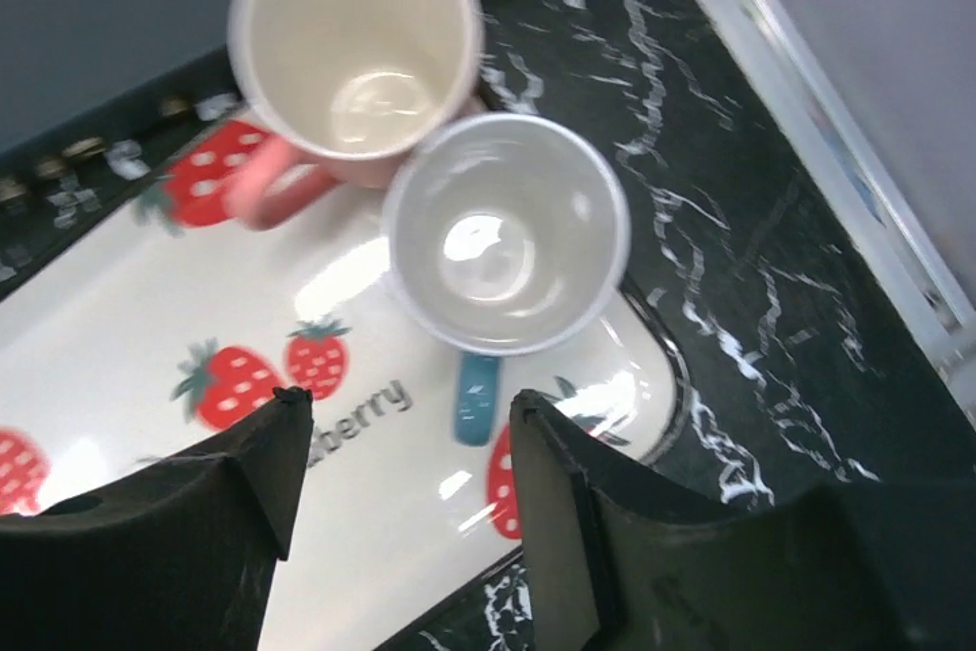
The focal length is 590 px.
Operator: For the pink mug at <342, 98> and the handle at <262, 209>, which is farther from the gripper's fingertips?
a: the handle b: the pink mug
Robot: b
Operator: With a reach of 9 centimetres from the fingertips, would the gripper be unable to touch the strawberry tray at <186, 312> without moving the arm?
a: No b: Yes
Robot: b
